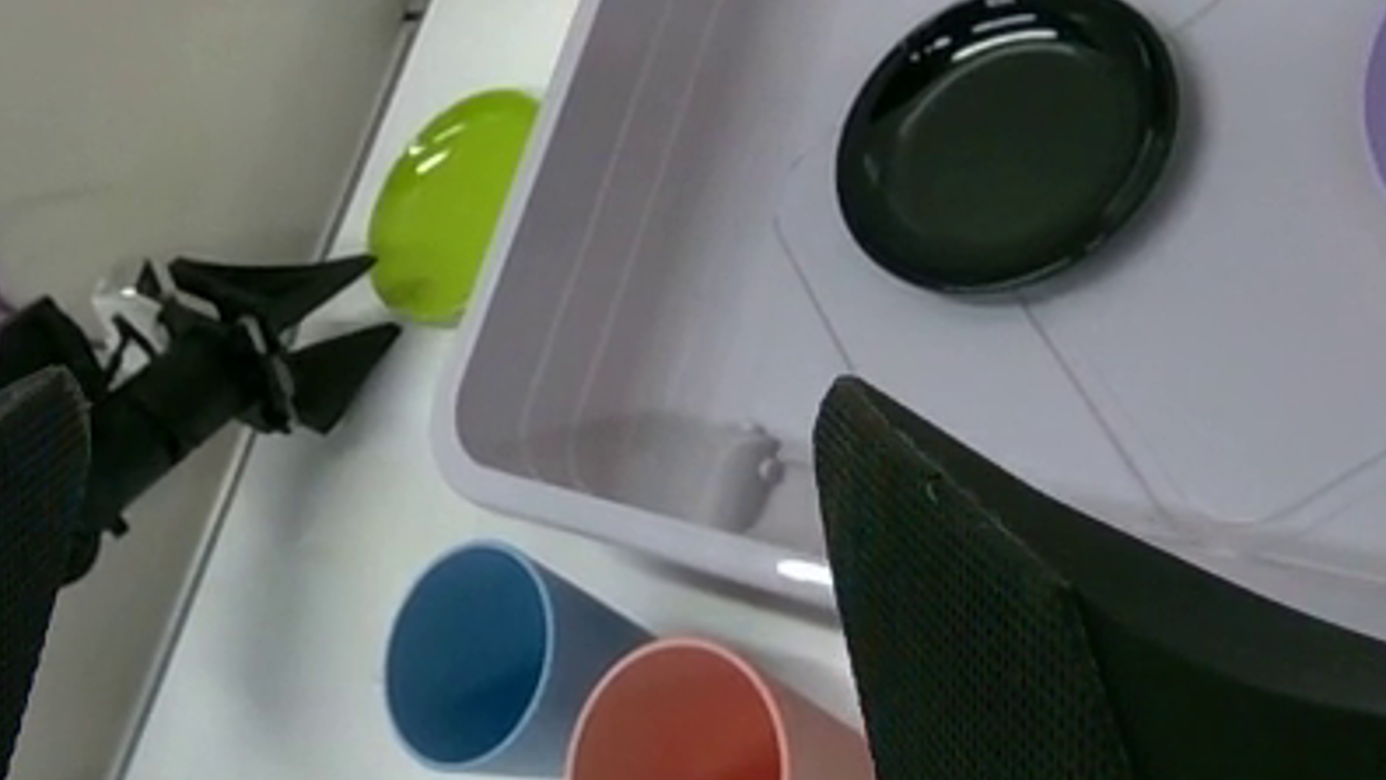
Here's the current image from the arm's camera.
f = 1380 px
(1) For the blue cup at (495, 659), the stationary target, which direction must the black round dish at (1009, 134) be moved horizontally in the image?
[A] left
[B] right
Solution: A
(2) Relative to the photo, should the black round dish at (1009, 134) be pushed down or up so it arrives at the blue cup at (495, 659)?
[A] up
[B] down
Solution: B
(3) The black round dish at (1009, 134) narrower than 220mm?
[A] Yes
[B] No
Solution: A
